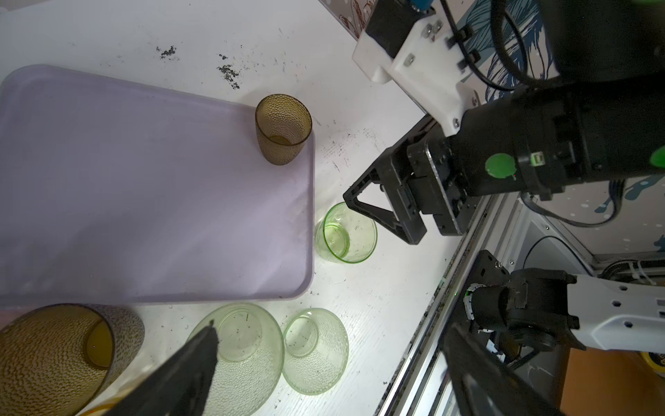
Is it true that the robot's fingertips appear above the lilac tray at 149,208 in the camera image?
no
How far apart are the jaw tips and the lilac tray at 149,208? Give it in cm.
30.8 centimeters
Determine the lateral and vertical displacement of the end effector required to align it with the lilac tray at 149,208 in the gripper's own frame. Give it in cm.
left 22.7 centimeters; down 5.1 centimeters
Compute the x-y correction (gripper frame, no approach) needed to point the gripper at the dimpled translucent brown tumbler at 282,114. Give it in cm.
left 6.7 centimeters; up 4.1 centimeters
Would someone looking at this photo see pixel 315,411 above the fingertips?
no
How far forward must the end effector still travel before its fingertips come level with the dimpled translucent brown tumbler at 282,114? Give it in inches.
11.9 inches
